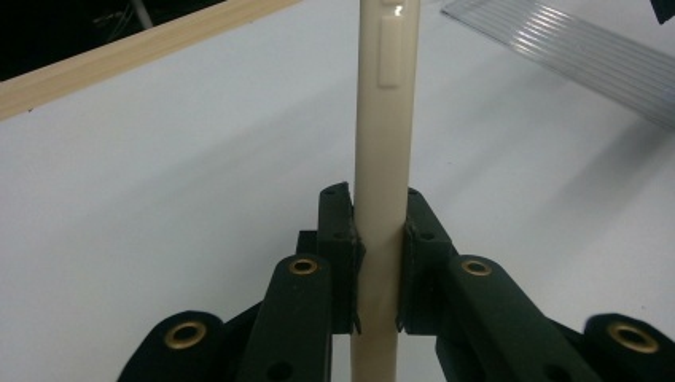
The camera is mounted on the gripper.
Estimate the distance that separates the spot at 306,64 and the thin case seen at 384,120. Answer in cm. 25.0 centimetres
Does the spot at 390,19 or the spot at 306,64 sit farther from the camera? The spot at 306,64
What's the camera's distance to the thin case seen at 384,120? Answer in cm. 7.8 centimetres
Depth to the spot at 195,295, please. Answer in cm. 18.8 centimetres
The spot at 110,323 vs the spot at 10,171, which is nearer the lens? The spot at 110,323
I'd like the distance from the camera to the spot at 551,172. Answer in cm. 23.0 centimetres
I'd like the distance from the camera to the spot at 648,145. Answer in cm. 24.2 centimetres
